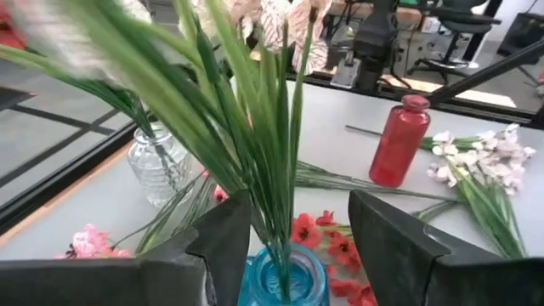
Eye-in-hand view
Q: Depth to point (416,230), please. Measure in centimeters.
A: I'd say 7 cm.
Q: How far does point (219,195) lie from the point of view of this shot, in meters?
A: The depth is 0.37 m.
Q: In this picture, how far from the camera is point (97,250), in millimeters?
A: 216 mm or so.
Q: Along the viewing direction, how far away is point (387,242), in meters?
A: I'd say 0.08 m.
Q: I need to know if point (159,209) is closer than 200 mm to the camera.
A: nope
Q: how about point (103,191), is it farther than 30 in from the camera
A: nope
